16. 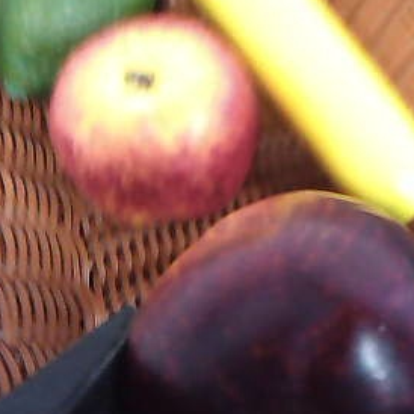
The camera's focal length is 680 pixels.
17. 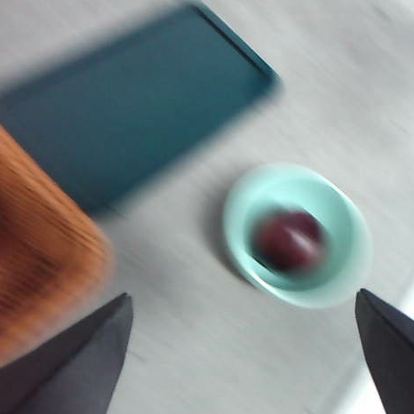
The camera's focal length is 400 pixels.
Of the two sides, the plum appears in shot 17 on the right.
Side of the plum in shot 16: right.
